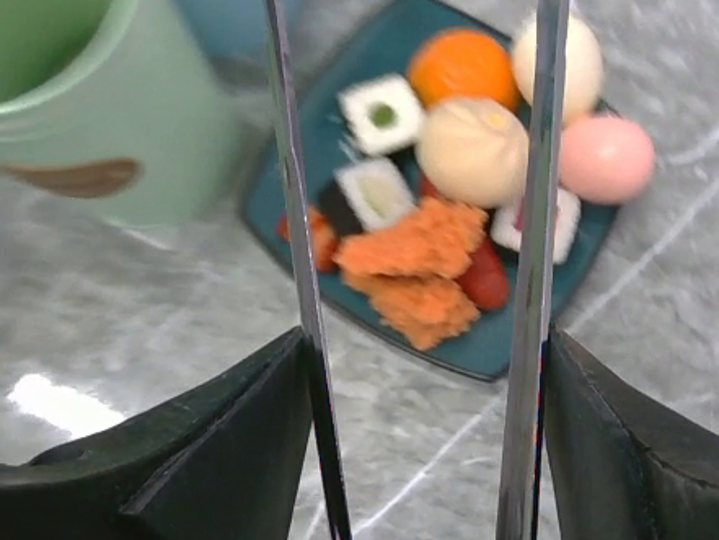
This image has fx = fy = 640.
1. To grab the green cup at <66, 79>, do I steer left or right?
Easy: left.
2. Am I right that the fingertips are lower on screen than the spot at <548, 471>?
No.
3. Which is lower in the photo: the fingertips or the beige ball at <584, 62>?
The fingertips are lower in the photo.
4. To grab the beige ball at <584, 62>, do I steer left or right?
Easy: right.
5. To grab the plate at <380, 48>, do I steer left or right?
Easy: left.
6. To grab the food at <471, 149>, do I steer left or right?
Easy: right.
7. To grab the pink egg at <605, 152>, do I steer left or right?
Easy: right.
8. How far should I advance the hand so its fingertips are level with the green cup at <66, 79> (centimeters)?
Roughly 10.0 centimeters ahead of the tips.
